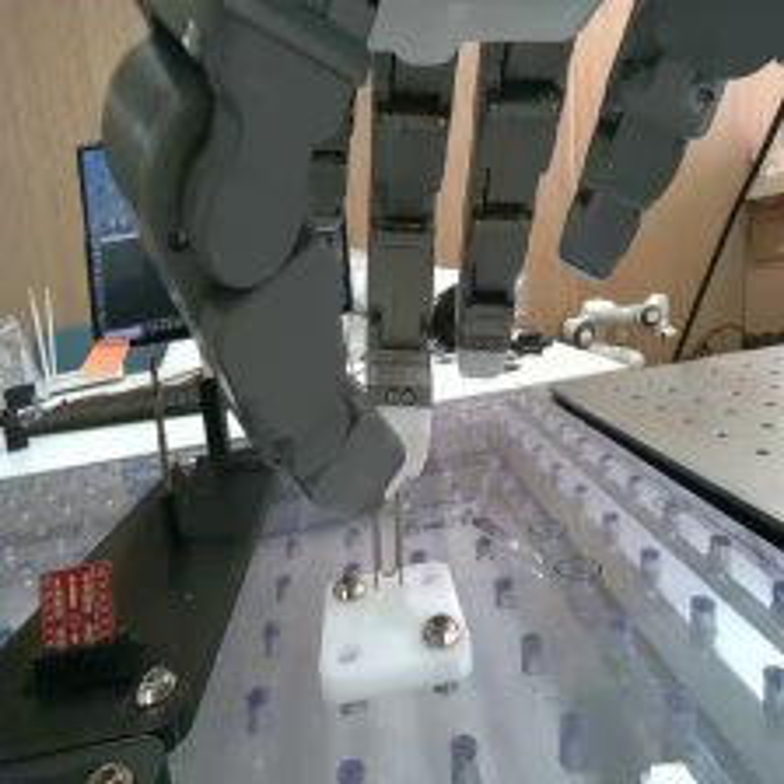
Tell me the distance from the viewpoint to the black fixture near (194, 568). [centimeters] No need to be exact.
roughly 18cm
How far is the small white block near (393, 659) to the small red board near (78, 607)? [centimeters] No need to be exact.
roughly 9cm
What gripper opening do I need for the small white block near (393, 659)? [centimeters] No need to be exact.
roughly 4cm
